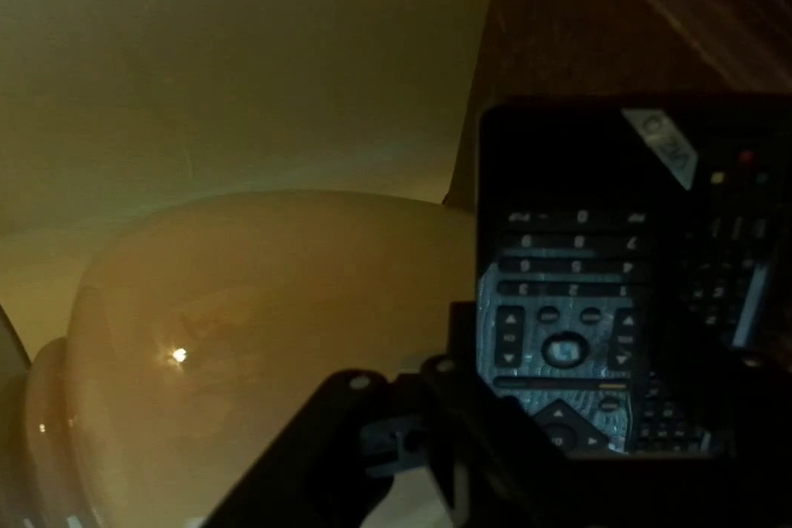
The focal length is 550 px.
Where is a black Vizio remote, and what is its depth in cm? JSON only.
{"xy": [642, 191], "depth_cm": 13.7}
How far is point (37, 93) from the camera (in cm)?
41.8
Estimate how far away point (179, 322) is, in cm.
26.0
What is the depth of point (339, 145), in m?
0.581
